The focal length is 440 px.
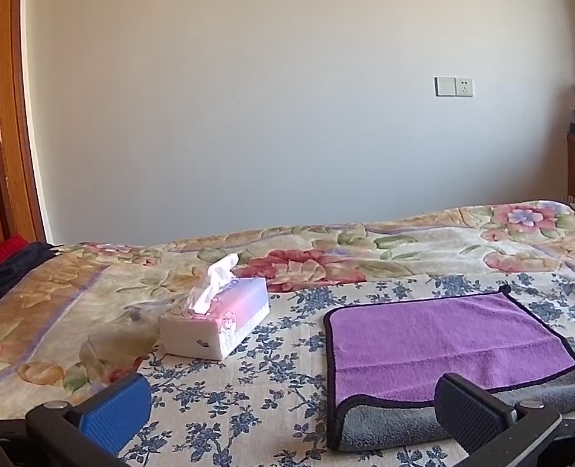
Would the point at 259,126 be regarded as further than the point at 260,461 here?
Yes

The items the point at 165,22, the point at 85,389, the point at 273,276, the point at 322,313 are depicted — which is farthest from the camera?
the point at 165,22

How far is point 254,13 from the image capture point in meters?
1.673

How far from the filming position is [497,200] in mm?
1821

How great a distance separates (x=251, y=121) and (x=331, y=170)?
391 mm

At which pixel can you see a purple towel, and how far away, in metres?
(440, 339), 0.497 metres

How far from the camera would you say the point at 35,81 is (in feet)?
5.746

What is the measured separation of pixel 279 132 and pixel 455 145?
0.749 m

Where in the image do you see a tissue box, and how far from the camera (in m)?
[215, 324], 0.503 m

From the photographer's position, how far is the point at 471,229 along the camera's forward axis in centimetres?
102.1

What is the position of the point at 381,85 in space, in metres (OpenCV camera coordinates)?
(0.385, -0.619, 1.733)

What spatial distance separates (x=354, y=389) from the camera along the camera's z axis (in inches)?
16.30

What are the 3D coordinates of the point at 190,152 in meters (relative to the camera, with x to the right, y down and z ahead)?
(-0.408, -0.347, 1.823)

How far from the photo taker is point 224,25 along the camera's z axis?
168.8 cm

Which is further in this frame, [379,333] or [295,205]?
[295,205]

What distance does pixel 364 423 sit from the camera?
33.6cm

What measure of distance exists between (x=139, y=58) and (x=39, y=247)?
3.563 ft

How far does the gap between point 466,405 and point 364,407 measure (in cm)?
26.0

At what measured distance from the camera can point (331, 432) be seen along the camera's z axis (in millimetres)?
339
